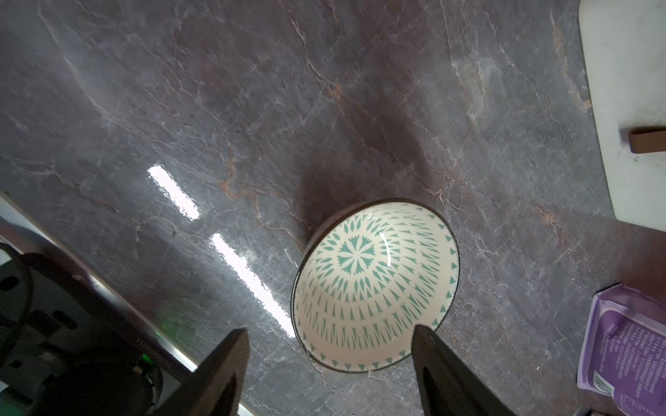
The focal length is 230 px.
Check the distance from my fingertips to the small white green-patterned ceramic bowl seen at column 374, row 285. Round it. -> Around 12 centimeters
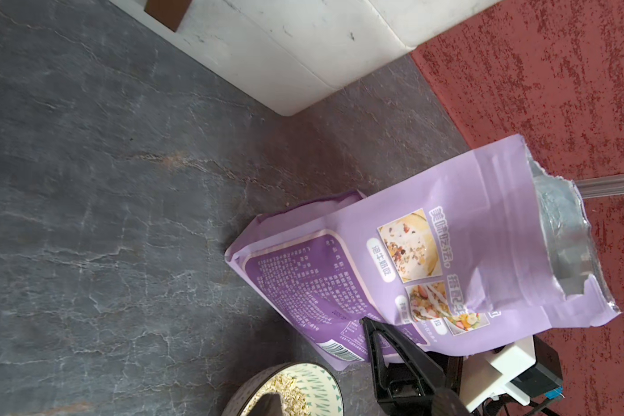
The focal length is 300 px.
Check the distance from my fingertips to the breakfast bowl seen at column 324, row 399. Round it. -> Around 21 centimeters
